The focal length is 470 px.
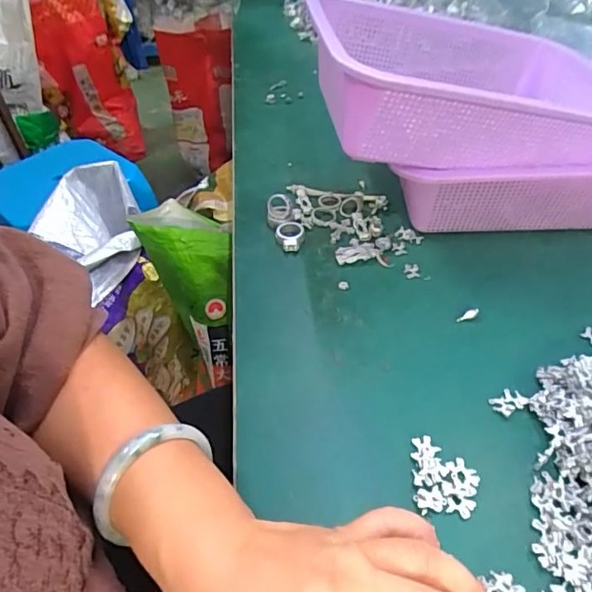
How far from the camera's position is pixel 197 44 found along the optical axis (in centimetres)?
132.2

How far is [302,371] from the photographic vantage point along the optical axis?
0.34 metres

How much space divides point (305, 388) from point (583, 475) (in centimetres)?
17.0

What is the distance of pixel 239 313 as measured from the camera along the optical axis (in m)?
0.37

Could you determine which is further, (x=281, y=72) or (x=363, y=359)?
(x=281, y=72)

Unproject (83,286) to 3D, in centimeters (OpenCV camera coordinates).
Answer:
(-12.8, -0.5, 28.2)

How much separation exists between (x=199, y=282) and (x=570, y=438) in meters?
0.46

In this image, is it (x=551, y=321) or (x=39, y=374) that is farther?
(x=551, y=321)

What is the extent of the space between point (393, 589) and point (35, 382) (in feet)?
0.67

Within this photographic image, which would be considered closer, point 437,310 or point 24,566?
point 24,566

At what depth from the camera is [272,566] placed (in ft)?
0.65

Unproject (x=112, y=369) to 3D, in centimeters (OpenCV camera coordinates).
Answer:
(-10.8, 4.3, 27.6)

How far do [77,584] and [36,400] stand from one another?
10.2 cm

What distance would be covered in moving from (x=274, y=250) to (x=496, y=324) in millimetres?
195

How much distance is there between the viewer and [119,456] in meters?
0.24

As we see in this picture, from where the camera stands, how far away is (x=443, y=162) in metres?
0.36

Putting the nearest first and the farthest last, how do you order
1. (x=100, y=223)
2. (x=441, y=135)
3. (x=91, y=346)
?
(x=91, y=346), (x=441, y=135), (x=100, y=223)

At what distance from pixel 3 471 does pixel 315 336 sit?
0.729 feet

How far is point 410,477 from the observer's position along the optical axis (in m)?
0.28

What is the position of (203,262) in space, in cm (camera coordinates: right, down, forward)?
(-12.1, -4.3, 61.2)

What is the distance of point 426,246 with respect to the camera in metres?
0.43

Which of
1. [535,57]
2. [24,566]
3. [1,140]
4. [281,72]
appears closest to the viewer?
[24,566]

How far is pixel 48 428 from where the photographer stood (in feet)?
0.83
